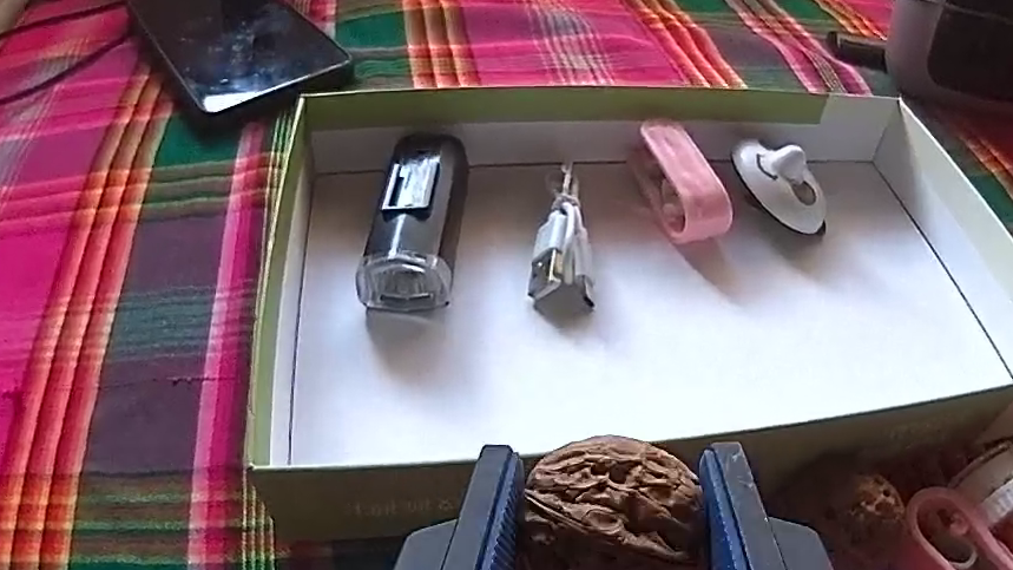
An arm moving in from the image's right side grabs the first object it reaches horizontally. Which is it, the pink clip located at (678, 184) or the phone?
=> the pink clip
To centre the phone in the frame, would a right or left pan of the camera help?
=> left
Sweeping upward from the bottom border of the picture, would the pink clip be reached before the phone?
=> yes
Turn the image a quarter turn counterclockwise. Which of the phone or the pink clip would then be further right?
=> the pink clip
